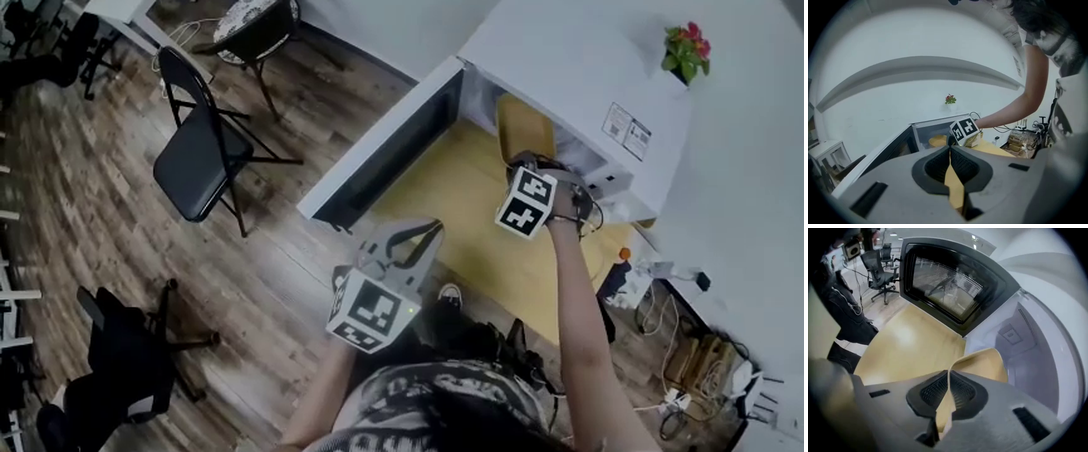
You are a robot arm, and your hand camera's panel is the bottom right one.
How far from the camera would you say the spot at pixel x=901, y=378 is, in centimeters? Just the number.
14.8
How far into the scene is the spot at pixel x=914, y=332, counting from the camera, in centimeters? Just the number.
21.6
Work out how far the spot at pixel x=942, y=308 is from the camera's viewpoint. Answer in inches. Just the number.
8.8
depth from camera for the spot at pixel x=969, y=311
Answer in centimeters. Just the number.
19.2
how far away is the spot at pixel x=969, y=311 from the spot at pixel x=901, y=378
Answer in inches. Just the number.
11.1
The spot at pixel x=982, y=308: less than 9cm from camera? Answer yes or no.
No
